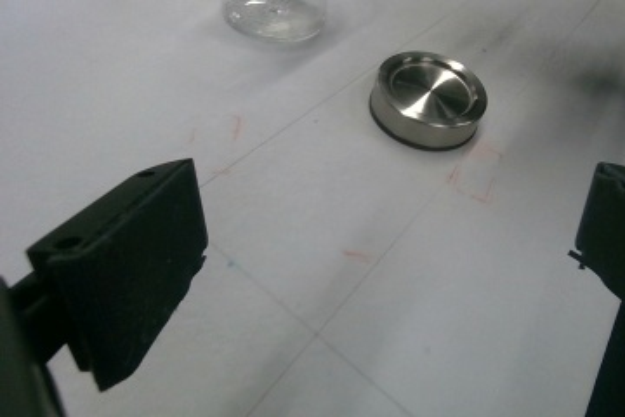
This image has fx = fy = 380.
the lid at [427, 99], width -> About 6.7 centimeters across.
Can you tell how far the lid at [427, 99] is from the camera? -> About 22.6 centimeters from the camera.
